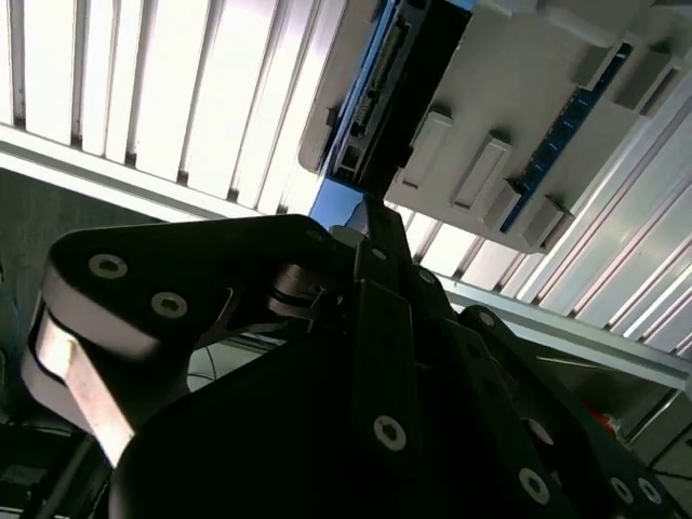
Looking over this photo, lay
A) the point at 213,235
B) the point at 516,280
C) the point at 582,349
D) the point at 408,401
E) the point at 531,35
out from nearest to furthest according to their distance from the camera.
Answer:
the point at 408,401 → the point at 213,235 → the point at 531,35 → the point at 516,280 → the point at 582,349

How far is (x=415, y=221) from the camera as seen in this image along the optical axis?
34.1 centimetres

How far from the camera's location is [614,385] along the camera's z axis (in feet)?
4.61

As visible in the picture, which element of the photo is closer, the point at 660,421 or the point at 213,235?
the point at 213,235

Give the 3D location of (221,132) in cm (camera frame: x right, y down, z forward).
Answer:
(-8.9, -9.0, 30.9)

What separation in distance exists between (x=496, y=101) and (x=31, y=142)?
337mm

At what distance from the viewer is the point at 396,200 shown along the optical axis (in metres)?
0.33

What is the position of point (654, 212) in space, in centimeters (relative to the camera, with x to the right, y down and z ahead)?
(24.2, -3.5, 33.0)

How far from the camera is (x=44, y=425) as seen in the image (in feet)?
5.44

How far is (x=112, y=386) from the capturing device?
0.07 metres

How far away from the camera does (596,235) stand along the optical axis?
0.34 metres

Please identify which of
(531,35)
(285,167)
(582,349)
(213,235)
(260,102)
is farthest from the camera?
(582,349)

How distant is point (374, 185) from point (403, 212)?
17.8cm

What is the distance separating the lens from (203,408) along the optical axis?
0.06m

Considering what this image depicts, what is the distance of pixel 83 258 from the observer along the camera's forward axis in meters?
0.07

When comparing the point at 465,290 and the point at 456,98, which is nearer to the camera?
the point at 456,98

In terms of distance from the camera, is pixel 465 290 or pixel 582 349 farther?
pixel 582 349

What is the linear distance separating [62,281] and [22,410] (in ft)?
7.30

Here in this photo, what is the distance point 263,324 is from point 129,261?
0.04 metres

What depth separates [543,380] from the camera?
103 millimetres

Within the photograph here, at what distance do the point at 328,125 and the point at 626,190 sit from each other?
0.755 ft

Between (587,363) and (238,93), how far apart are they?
141.3cm

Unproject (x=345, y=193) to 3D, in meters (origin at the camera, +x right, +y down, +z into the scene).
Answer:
(0.000, -0.024, 0.161)
